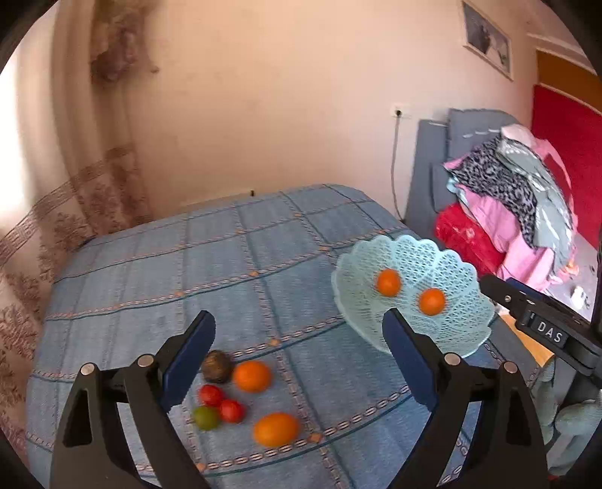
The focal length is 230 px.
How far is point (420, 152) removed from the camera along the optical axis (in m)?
1.31

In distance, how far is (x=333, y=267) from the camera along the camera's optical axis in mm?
361

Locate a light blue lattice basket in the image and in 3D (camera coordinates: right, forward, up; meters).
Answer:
(454, 264), at (0.233, 0.288, -0.024)

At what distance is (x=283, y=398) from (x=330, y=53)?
4.435ft

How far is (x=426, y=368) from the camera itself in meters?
0.06

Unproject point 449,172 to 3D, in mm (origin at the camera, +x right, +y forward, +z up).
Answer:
(953, 1185, 481)

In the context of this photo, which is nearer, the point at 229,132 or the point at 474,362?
the point at 474,362

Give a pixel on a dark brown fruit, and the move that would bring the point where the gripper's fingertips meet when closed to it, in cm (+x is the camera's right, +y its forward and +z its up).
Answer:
(217, 365), offset (-8.9, 8.8, -9.4)

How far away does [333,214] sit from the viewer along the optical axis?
47.8 centimetres

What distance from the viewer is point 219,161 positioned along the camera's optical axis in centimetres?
105.8

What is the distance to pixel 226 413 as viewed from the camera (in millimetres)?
178

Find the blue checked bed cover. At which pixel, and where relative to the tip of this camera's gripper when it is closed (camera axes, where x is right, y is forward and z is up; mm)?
(211,264), offset (-150, 249, 7)

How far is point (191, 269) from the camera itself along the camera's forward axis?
0.37 m

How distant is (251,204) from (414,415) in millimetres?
533

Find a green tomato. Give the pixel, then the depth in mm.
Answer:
(205,418), 168 mm

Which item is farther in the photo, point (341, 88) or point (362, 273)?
point (341, 88)

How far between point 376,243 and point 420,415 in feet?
0.80

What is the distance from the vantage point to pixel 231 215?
513 millimetres

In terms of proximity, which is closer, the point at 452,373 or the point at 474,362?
the point at 452,373

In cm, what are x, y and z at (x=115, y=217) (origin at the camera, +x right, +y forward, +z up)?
(-67.1, 64.8, 11.4)

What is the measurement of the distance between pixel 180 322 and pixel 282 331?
0.482ft
